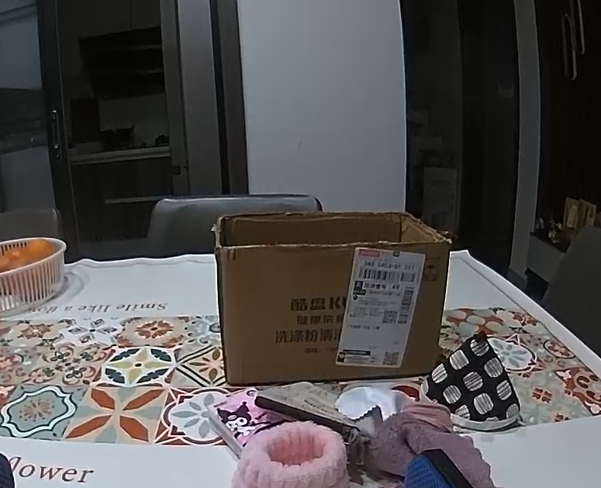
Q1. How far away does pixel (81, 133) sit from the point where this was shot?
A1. Approximately 366.3 cm.

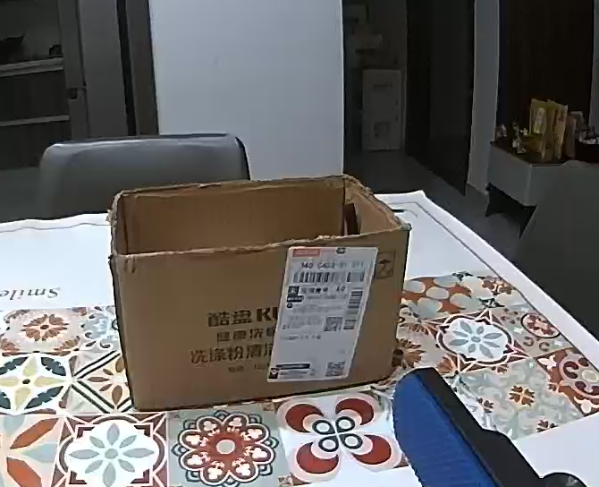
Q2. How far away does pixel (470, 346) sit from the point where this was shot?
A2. Approximately 54.6 cm.

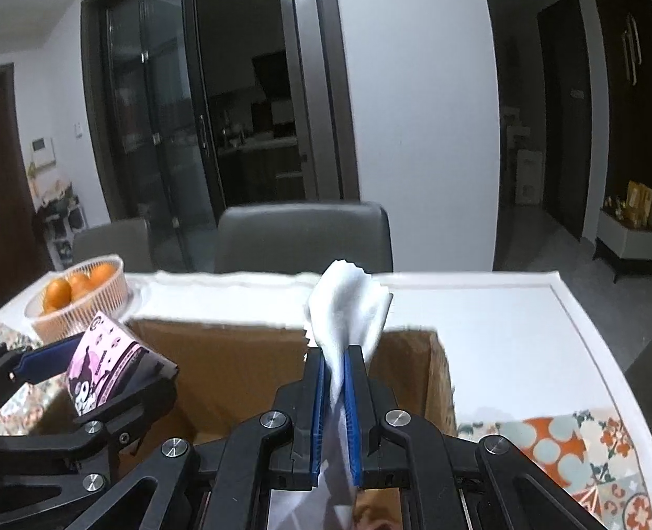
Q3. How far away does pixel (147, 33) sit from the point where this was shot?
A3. Approximately 122.5 cm.

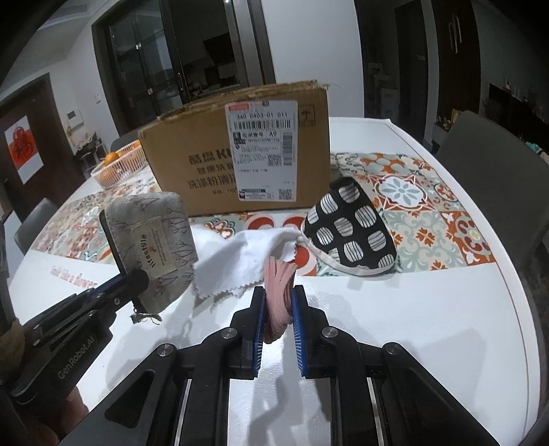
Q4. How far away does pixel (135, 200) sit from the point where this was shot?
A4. Approximately 13.7 cm.

